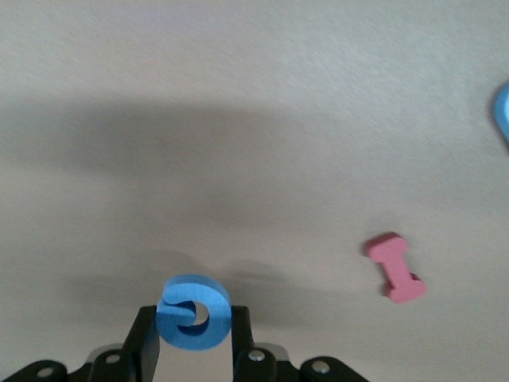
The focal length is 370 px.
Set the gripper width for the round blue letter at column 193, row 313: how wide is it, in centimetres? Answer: Just about 3.0 centimetres.
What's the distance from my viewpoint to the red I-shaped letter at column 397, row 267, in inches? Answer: Somewhere near 6.5 inches.
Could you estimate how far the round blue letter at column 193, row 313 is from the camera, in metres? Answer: About 0.145 metres.
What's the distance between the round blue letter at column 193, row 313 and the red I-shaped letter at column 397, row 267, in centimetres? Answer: My estimate is 9.4 centimetres.
